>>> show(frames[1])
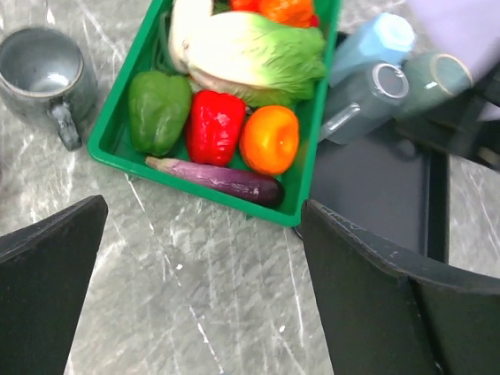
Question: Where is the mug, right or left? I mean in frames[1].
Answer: Left.

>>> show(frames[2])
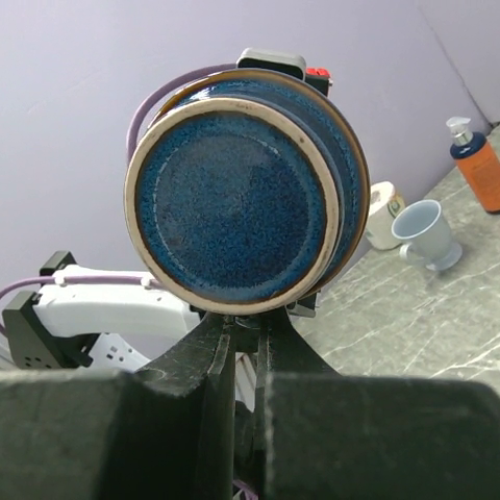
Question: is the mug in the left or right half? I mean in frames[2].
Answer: Right.

